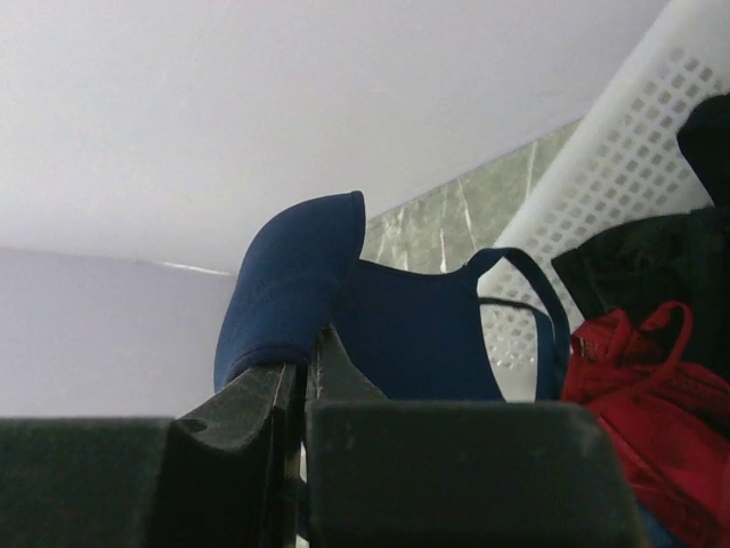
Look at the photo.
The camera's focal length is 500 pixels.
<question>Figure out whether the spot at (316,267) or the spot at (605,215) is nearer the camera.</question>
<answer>The spot at (316,267)</answer>
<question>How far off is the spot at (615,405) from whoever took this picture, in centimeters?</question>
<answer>31.8 centimeters</answer>
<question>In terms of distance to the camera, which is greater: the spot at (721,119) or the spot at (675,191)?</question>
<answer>The spot at (675,191)</answer>
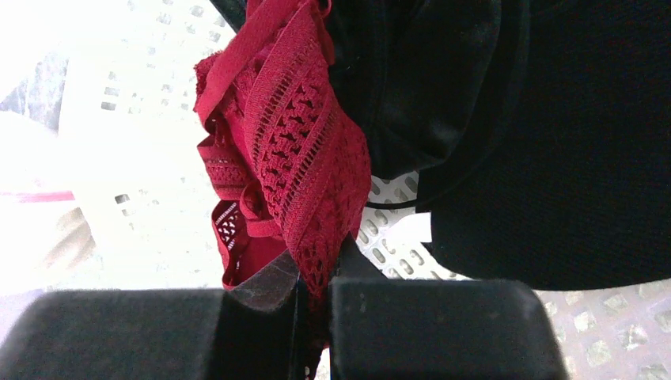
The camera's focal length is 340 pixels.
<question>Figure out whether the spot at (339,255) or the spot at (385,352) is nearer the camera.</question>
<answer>The spot at (385,352)</answer>
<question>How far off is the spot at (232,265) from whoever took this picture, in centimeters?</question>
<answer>14.7 centimeters</answer>
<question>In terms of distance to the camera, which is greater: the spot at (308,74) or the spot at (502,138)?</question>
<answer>The spot at (502,138)</answer>
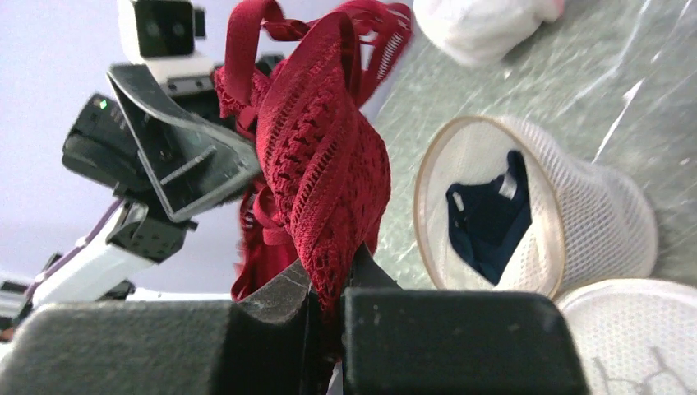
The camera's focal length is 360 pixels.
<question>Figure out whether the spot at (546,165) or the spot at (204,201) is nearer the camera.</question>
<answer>The spot at (204,201)</answer>
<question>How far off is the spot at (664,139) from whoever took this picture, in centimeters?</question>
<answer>31.1 centimeters</answer>
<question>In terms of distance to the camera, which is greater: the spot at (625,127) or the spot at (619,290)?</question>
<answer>The spot at (625,127)</answer>
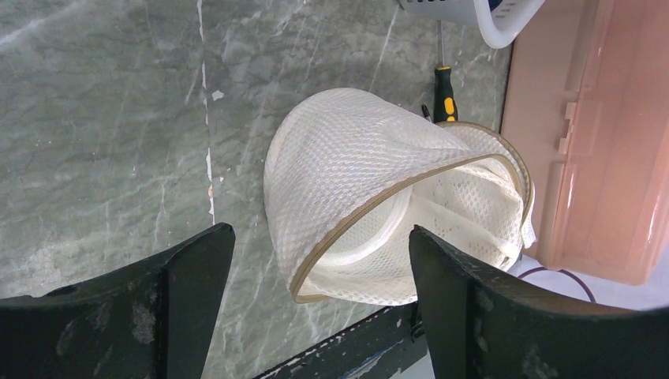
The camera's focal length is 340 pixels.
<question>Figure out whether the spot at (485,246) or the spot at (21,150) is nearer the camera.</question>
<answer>The spot at (21,150)</answer>
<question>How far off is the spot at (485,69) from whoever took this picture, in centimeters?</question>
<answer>47.2 centimeters</answer>
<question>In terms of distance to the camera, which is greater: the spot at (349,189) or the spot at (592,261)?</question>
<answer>The spot at (592,261)</answer>
